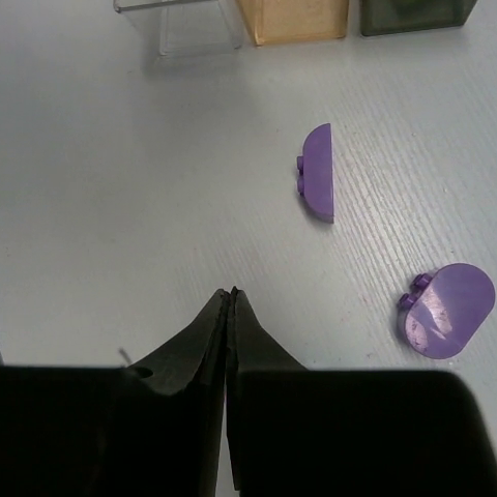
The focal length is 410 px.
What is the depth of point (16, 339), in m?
0.35
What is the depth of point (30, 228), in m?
0.35
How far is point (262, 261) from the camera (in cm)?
30.6
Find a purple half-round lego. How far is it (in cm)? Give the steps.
Position in the image: (452, 300)
Edge pixels: (414, 347), (475, 266)
Size in pixels = √((475 - 414)² + (347 - 266)²) = 101 px
Physical size ≈ 6.2 cm
Distance from the camera = focal length × physical size / size in pixels = 410 × 6.2 / 101 = 25.2 cm
